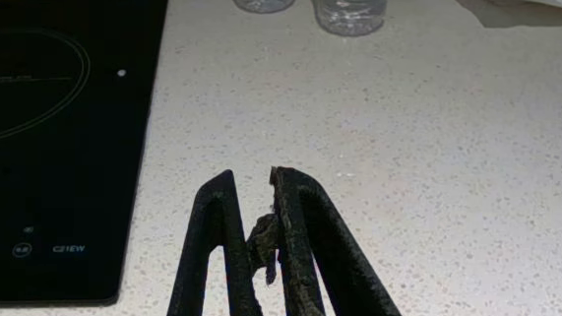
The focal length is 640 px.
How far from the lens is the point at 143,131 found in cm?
50.2

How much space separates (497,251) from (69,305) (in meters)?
0.271

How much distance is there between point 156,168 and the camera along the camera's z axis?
0.471 meters

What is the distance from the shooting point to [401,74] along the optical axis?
57.0 centimetres

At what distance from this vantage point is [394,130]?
1.668 feet

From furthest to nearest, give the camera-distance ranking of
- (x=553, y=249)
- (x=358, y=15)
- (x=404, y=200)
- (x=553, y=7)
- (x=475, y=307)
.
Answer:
(x=553, y=7), (x=358, y=15), (x=404, y=200), (x=553, y=249), (x=475, y=307)

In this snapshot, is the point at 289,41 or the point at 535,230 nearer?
the point at 535,230

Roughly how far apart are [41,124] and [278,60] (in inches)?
8.56

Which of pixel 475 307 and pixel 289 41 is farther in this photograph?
pixel 289 41

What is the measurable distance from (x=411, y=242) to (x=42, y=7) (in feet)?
1.535

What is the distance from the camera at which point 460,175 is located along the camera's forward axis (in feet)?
1.536

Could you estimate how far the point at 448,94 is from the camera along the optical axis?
1.792 feet

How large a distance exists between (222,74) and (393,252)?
9.59 inches

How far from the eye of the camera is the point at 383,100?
1.769ft

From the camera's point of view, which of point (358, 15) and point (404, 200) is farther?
point (358, 15)

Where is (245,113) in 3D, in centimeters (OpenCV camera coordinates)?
(-3.0, -3.5, 52.4)

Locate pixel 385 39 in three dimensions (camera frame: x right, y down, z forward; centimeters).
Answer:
(9.5, -10.9, 61.5)

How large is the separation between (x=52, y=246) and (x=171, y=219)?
8.2cm

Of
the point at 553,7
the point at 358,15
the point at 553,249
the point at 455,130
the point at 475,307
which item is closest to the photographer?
the point at 475,307

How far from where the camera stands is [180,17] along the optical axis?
653mm

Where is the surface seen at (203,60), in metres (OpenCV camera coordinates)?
(-0.073, -0.089, 0.590)

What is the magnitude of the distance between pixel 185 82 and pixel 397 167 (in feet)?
0.667

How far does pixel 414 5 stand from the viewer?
0.665 m
